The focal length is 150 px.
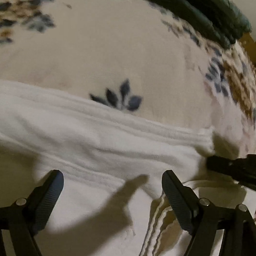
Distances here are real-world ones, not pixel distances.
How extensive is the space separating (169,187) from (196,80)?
0.153m

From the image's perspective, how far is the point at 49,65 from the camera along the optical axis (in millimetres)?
106

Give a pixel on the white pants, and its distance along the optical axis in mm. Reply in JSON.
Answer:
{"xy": [43, 131], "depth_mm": 97}

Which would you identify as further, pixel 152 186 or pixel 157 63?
pixel 157 63

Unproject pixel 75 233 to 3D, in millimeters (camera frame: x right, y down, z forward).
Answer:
(-40, 85, 92)

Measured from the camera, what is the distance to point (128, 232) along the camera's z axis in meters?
0.108

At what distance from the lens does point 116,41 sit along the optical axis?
14.2cm

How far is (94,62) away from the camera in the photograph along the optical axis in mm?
125

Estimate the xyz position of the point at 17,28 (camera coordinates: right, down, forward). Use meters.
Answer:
(-0.114, -0.111, 0.099)

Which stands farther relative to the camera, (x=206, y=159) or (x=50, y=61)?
(x=206, y=159)

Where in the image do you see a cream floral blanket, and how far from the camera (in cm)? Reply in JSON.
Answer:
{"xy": [86, 46], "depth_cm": 12.5}

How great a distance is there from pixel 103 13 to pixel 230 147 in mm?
265

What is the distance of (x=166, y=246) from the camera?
11.6 centimetres

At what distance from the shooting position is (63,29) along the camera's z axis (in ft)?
0.393

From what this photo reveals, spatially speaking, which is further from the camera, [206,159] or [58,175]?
[206,159]

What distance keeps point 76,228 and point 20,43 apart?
0.176 metres

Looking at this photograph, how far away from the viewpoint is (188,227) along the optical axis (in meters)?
0.065

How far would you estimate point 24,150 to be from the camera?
92 mm

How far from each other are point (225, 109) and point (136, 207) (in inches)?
8.05
